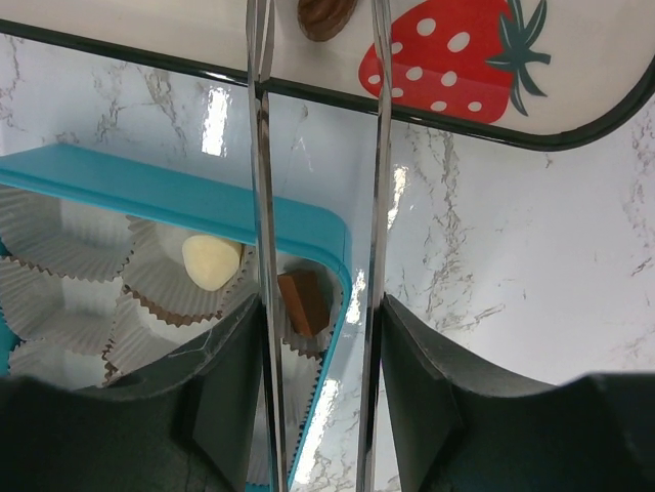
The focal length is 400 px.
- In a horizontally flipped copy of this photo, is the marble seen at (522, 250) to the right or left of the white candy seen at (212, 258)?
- left
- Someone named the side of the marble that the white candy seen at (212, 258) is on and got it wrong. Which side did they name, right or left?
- right
